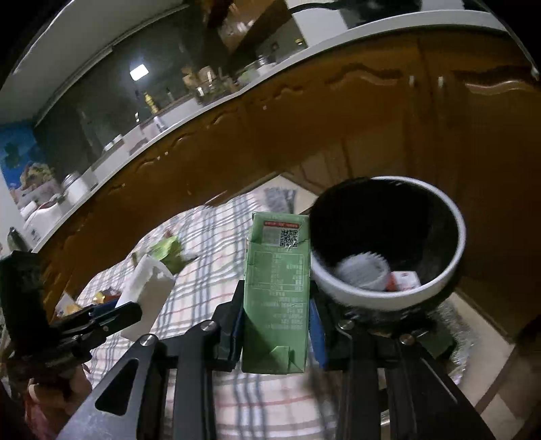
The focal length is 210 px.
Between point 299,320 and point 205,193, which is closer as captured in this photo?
point 299,320

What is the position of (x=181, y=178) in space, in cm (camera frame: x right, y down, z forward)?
(-69.3, -40.6, 141.3)

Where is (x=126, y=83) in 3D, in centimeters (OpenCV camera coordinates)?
(-152.3, -152.8, 130.6)

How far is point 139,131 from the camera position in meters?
1.489

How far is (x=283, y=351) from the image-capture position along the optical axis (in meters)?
0.089

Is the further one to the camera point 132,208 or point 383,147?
point 132,208

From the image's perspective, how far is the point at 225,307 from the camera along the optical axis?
0.093m

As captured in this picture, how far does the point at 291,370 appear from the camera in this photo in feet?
0.282

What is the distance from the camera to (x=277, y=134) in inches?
46.05

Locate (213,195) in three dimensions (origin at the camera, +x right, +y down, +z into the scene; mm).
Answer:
(-481, -292, 1572)

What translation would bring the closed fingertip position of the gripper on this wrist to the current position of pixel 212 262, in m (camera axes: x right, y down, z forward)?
(-0.106, 0.014, 0.210)

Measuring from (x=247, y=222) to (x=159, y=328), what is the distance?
0.803 ft

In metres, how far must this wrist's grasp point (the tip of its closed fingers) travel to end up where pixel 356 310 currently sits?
0.105

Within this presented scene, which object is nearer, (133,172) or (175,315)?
(175,315)

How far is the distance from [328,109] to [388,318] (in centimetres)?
69.1

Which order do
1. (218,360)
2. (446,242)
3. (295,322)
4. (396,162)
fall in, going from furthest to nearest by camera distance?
(396,162) > (446,242) > (295,322) > (218,360)

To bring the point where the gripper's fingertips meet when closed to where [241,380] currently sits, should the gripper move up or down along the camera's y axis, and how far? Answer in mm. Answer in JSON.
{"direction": "down", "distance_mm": 111}

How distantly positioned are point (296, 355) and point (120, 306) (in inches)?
5.92

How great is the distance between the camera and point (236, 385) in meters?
0.166

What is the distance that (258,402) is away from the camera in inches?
5.74

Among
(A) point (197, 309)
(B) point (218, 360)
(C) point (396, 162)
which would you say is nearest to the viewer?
(B) point (218, 360)

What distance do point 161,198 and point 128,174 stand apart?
0.334 meters

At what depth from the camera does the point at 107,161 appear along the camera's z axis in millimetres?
1500

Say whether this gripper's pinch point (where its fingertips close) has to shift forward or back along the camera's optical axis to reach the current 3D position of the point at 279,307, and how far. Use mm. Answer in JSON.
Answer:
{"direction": "back", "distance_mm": 31}

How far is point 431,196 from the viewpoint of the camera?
0.735 feet

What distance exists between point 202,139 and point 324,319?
60.92 inches

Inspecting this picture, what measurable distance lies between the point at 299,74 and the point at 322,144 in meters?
0.316
